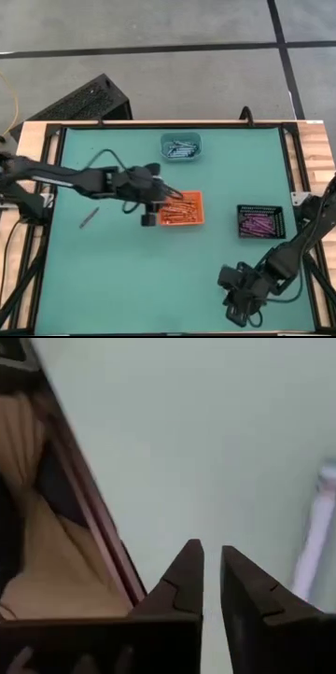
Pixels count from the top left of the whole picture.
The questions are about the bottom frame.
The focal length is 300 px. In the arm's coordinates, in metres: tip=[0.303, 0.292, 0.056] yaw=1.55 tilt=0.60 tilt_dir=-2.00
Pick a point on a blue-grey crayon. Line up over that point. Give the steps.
Blue-grey crayon: at (314, 532)
Where the gripper would land: (263, 532)
Offset right in the image ≈ 0.024 m
Offset up in the image ≈ 0.003 m
Image right, in the arm's axes = (cos(yaw), sin(yaw)) = (cos(1.55), sin(1.55)) = (0.021, 1.000)
Image up, in the arm's axes = (-sin(yaw), cos(yaw)) = (-1.000, 0.021)
Move = offset right × image right + offset up × image up = 0.024 × (0.021, 1.000) + 0.003 × (-1.000, 0.021) = (-0.002, 0.024) m
New position = tip + move = (0.303, 0.292) + (-0.002, 0.024) = (0.301, 0.316) m
Distance to move = √((-0.002)² + 0.024²) = 0.024 m
Lined up already (within 0.02 m)? 0.024 ≥ 0.02, so no
